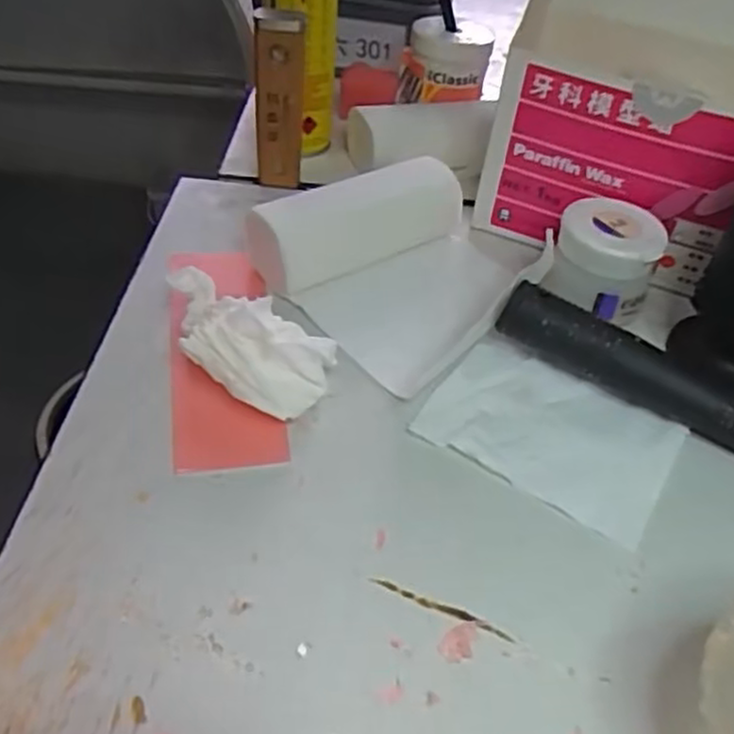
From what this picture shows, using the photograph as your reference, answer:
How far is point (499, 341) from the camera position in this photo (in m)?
0.352

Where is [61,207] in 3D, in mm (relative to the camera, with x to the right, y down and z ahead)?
(-665, -349, 1589)

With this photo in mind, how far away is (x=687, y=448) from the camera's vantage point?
1.045 ft

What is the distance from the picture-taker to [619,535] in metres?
0.286

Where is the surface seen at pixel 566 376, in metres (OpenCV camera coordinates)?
(0.093, 0.005, 0.340)

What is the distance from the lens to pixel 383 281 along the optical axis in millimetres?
378

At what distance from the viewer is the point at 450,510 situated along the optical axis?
0.290m

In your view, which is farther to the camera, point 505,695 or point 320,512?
point 320,512

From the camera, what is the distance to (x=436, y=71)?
1.517 feet

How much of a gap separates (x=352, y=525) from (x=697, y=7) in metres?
0.315

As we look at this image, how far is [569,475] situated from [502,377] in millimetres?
58

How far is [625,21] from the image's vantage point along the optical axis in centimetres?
37.9

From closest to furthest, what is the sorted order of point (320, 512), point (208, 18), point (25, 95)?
point (320, 512)
point (208, 18)
point (25, 95)

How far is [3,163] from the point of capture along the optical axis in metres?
1.541

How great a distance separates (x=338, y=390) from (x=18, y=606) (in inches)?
5.99

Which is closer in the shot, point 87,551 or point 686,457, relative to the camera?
point 87,551

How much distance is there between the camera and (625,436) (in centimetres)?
32.3

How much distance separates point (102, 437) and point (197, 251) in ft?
0.429

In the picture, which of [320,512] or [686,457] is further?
[686,457]

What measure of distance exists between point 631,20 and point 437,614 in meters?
0.315

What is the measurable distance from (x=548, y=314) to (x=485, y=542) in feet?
0.350

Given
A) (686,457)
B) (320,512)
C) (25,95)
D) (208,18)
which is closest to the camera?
(320,512)

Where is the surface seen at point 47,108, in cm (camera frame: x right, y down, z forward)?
(-63.8, -51.6, 145.7)
